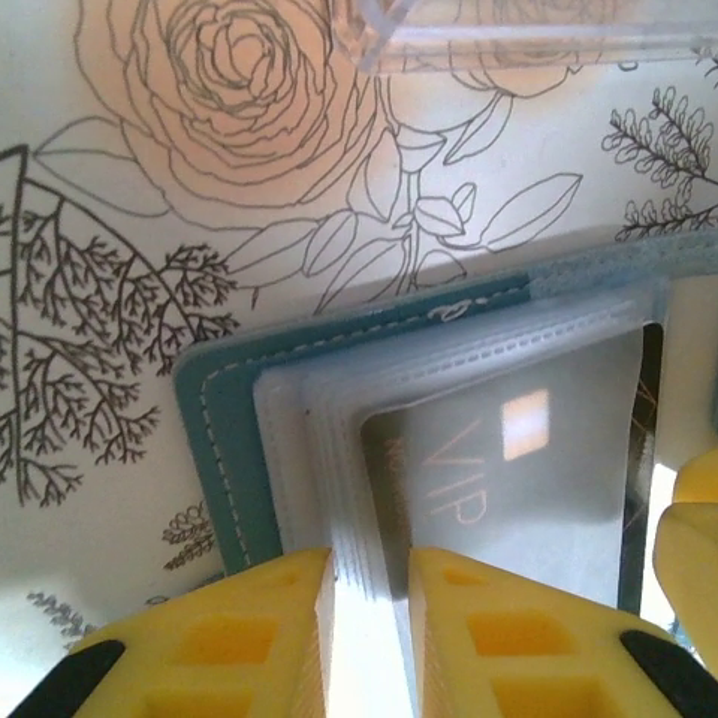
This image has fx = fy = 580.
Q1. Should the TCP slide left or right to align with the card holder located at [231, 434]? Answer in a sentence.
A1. The card holder located at [231, 434] is positioned to the gripper's left.

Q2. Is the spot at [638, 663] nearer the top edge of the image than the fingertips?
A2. No.

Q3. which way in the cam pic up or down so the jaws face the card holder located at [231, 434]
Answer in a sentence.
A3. To line up on the card holder located at [231, 434], the camera view shows the gripper should go up.

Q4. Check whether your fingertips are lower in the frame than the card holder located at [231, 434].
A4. Yes.

